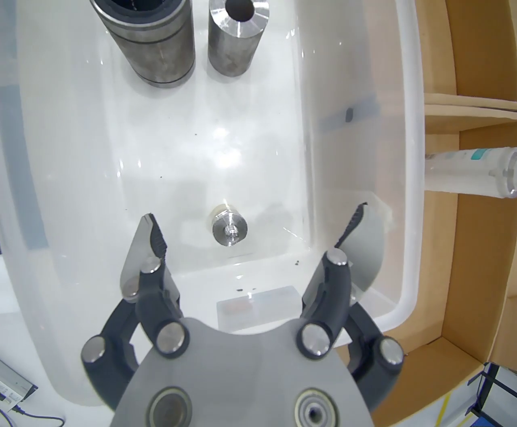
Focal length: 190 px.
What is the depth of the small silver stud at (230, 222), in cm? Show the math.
Real size ≈ 2.4 cm
Endpoints: (213, 234), (241, 215)
Size in the image = sqrt((241 - 213)^2 + (234 - 215)^2) = 34 px
Distance from the camera = focal length * real size / size in the image = 190 * 2.4 / 34 = 13.4 cm
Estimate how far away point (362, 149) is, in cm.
12.8
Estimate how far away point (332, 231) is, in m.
0.174
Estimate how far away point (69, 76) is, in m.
0.136
